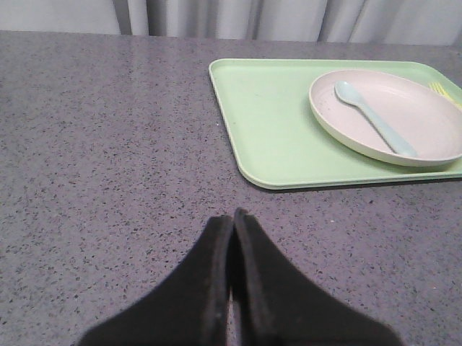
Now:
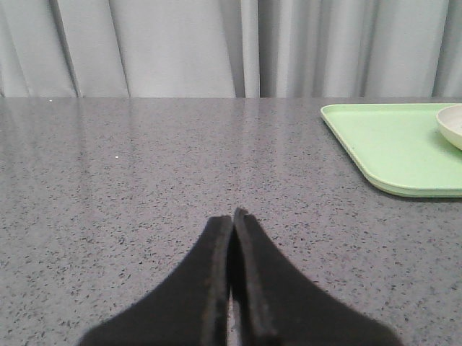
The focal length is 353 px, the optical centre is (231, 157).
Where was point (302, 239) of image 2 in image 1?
[173, 250]
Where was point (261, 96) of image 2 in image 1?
[150, 33]
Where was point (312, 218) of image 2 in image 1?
[185, 222]
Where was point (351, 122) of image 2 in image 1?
[238, 81]
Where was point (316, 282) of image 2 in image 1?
hidden
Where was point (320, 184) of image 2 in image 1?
[198, 176]
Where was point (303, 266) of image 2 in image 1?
hidden
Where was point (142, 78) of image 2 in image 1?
out of view
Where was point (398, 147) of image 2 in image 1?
[274, 120]
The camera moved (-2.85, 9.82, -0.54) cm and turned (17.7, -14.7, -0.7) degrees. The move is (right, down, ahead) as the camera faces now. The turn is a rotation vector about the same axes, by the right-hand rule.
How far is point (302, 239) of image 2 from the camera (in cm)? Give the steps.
In image 1: (173, 250)
Lens distortion: small
Without the rotation = (173, 250) rotated by (-17.7, 14.7, 0.7) degrees = (261, 380)
Shift in y = 380 − 239 = 141 px
Pixels from centre = 380 − 157 = 223 px
Depth = (focal length × move down − pixels from centre × move ahead) / shift = (353 × 9.82 − 223 × (-0.54)) / 141 = (3466.46 − (-120.42)) / 141 = 3586.88 / 141 = 25.4 cm
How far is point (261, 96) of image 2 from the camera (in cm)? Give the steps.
In image 1: (150, 33)
Lens distortion: small
Without the rotation = (150, 33) rotated by (-17.7, 14.7, 0.7) degrees = (245, 148)
Shift in y = 148 − 96 = 52 px
Pixels from centre = 148 − 157 = -9 px
Depth = (focal length × move down − pixels from centre × move ahead) / shift = (353 × 9.82 − (-9) × (-0.54)) / 52 = (3466.46 − 4.86) / 52 = 3461.6 / 52 = 66.6 cm
